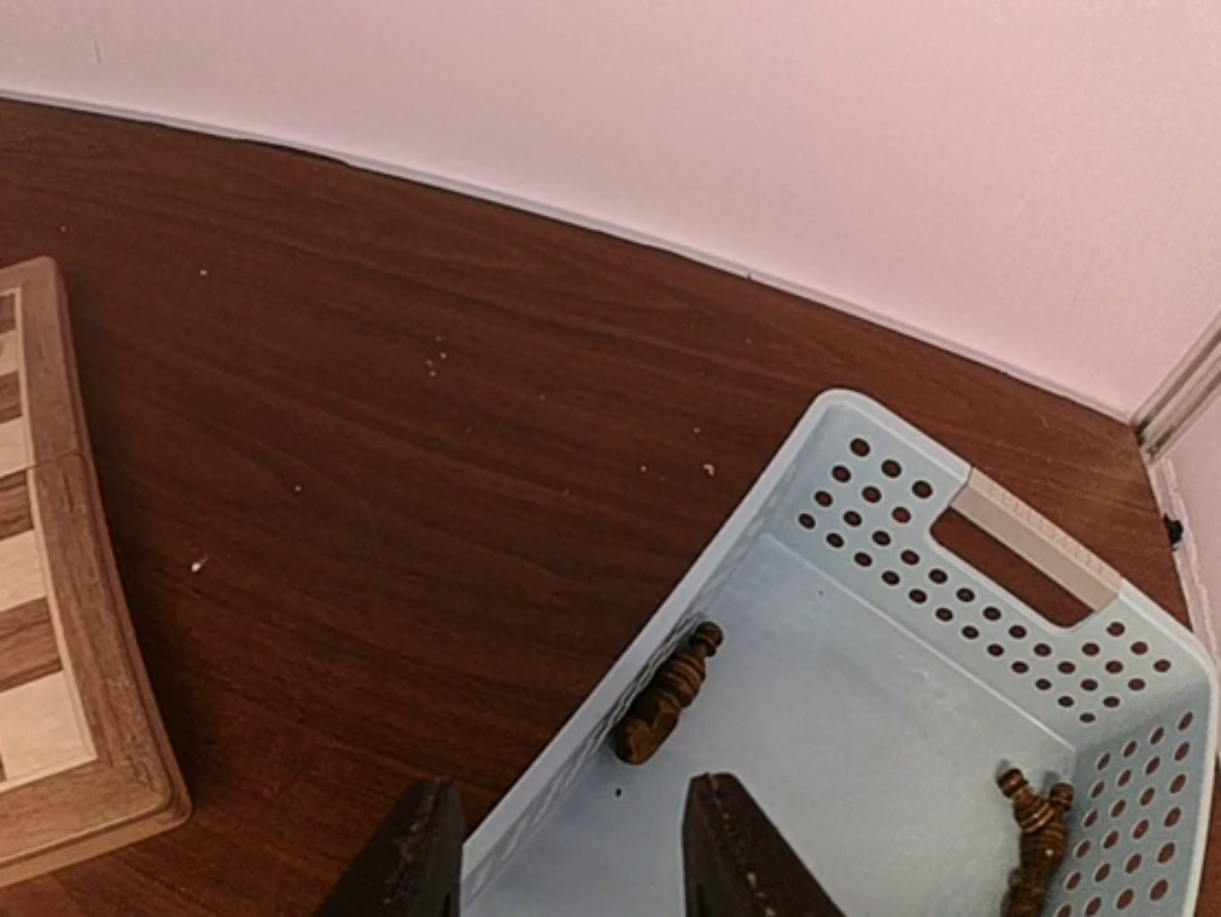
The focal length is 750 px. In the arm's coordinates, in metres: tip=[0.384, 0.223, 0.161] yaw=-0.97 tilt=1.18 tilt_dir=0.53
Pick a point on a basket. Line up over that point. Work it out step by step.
Basket: at (882, 673)
Where the gripper would land: (496, 909)
Offset right in the picture ≈ 0.156 m
Offset up in the picture ≈ 0.088 m
Picture right, in the arm's axes = (cos(yaw), sin(yaw)) = (cos(-0.97), sin(-0.97)) = (0.565, -0.825)
Picture up, in the arm's axes = (-sin(yaw), cos(yaw)) = (0.825, 0.565)
Move = offset right × picture right + offset up × picture up = 0.156 × (0.565, -0.825) + 0.088 × (0.825, 0.565) = (0.161, -0.079) m
Target = tip + move = (0.384, 0.223) + (0.161, -0.079) = (0.545, 0.144) m
Length of the move = √(0.161² + (-0.079)²) = 0.179 m
Lined up before moving (within 0.02 m)? 0.179 ≥ 0.02, so no
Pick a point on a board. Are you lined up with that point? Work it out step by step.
Board: at (9, 759)
Where the gripper would land: (496, 909)
Offset right in the picture ≈ -0.158 m
Offset up in the picture ≈ 0.017 m
Picture right, in the arm's axes = (cos(yaw), sin(yaw)) = (cos(-0.97), sin(-0.97)) = (0.565, -0.825)
Picture up, in the arm's axes = (-sin(yaw), cos(yaw)) = (0.825, 0.565)
Move = offset right × picture right + offset up × picture up = -0.158 × (0.565, -0.825) + 0.017 × (0.825, 0.565) = (-0.075, 0.140) m
Target = tip + move = (0.384, 0.223) + (-0.075, 0.140) = (0.309, 0.363) m
Length of the move = √((-0.075)² + 0.140²) = 0.159 m
Lined up (within 0.02 m)? 0.159 ≥ 0.02, so no
